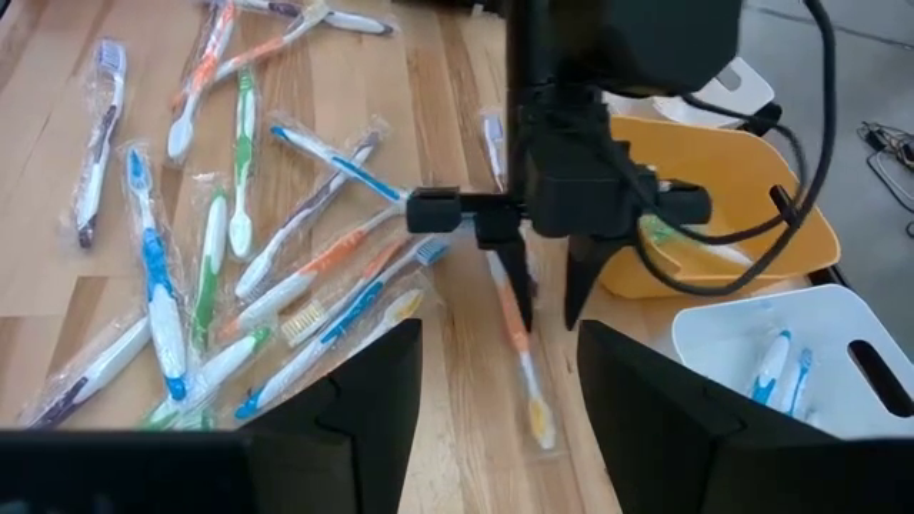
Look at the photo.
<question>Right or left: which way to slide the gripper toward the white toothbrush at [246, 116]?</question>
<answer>left</answer>
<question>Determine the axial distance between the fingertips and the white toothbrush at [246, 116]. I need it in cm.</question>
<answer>about 28.4 cm</answer>
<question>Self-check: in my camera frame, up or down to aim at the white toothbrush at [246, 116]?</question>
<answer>up</answer>
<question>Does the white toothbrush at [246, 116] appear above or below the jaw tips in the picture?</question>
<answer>above</answer>
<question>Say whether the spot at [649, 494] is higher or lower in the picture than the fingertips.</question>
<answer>lower</answer>
